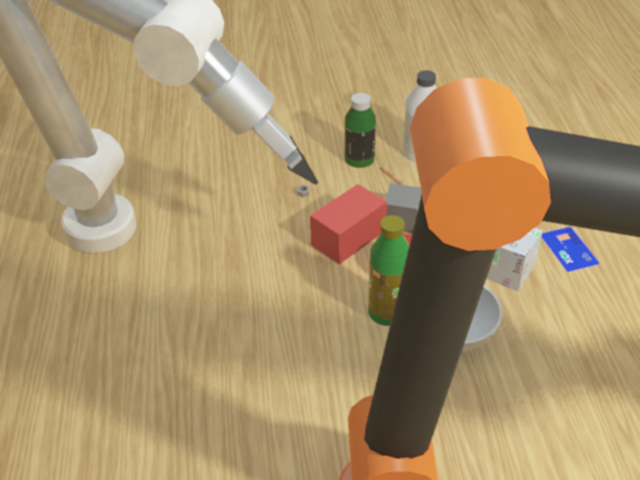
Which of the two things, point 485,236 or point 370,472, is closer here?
point 485,236

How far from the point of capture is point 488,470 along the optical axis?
994 mm

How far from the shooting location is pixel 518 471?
0.993 metres

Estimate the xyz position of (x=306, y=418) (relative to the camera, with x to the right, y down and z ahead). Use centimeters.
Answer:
(-1.7, 22.1, 105.1)

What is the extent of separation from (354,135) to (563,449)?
1.964 feet

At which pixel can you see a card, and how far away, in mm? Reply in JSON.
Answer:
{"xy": [569, 249], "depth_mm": 1263}

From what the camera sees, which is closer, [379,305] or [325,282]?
[379,305]

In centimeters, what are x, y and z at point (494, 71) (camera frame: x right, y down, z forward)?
(33.4, -32.3, 162.5)

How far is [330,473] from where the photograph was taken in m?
0.995

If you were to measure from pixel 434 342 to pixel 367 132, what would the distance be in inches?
27.59

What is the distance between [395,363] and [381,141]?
765mm

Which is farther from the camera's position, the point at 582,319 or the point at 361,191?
the point at 361,191

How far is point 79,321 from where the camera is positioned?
3.852 feet

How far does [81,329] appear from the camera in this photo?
1163 millimetres

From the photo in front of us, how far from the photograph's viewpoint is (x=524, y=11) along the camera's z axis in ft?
5.885

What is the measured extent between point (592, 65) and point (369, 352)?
84.0 cm

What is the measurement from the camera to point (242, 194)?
136.9 centimetres

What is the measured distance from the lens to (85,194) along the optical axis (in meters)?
1.199

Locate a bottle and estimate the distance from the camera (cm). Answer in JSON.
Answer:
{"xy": [386, 269], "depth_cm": 108.6}
